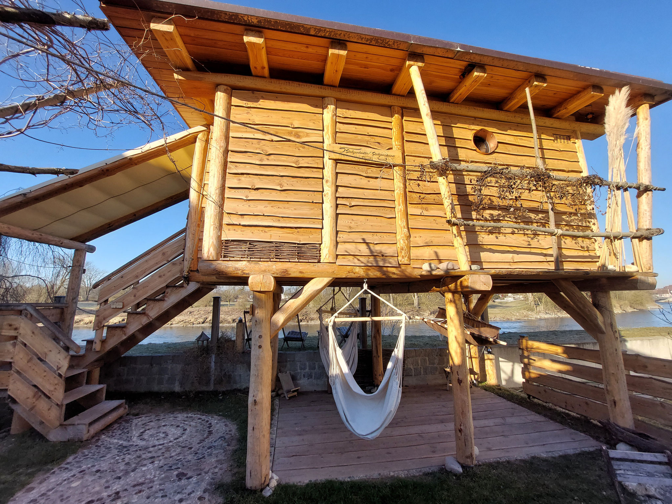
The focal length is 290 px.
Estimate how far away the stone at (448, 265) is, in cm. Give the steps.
Opposite edges: (438, 266), (458, 265)
Physical span ≈ 21.9 cm
Span in pixels = √((458 - 438)² + (266 - 265)²) = 20 px
Depth = focal length · physical span / span in pixels = 290 · 21.9 / 20 = 317.6 cm
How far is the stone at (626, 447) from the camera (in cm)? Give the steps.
Opposite edges: (615, 448), (637, 449)
Physical span ≈ 26.7 cm
Span in pixels = √((637 - 615)² + (449 - 448)²) = 22 px
Depth = focal length · physical span / span in pixels = 290 · 26.7 / 22 = 352.0 cm
